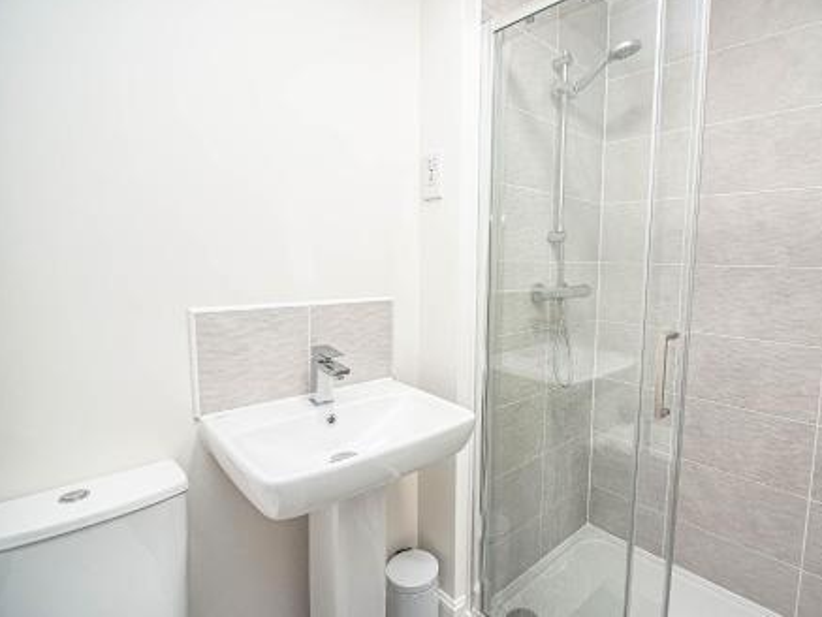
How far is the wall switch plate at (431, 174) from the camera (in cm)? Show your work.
Opposite edges: (431, 153), (431, 201)
True size ~ 15.5 cm
Size in the image = 201 - 153 = 48 px
Focal length ~ 430 px
Depth = focal length * true size / size in the image = 430 * 15.5 / 48 = 138.9 cm
